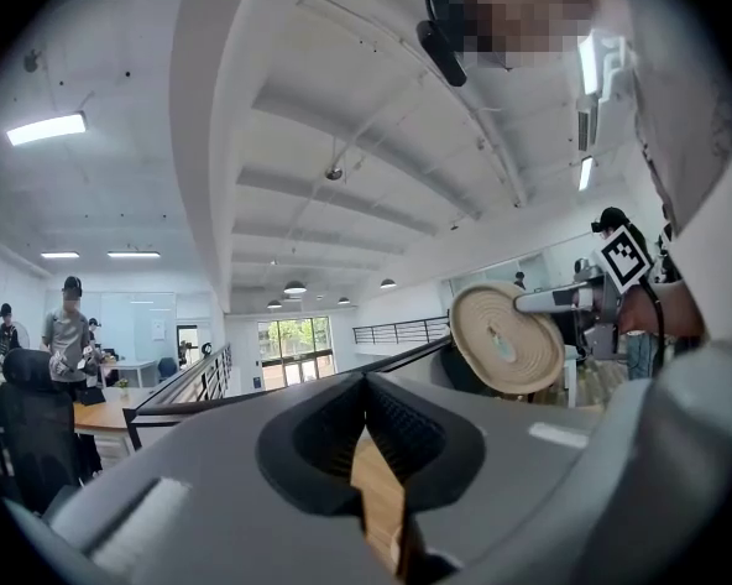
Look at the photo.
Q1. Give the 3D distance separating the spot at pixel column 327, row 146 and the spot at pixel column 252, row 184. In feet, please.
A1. 4.6 ft

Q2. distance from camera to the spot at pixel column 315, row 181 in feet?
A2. 10.0 ft

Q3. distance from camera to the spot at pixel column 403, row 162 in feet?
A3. 8.9 ft

